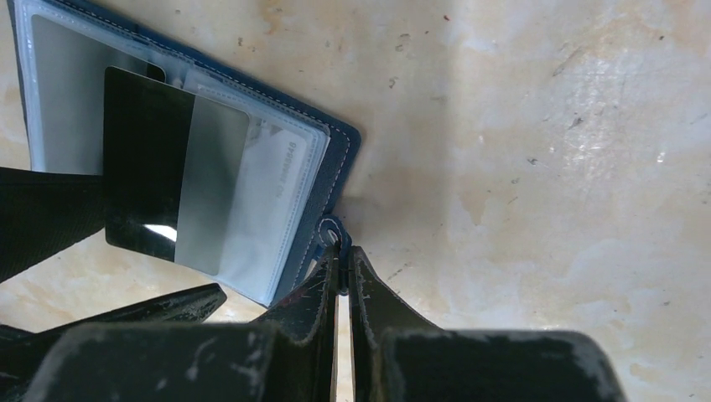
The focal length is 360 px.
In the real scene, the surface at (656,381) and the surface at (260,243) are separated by 17.0cm, point to point.
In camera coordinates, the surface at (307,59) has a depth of 13.2cm.
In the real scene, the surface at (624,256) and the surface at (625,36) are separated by 7.3cm, point to point.
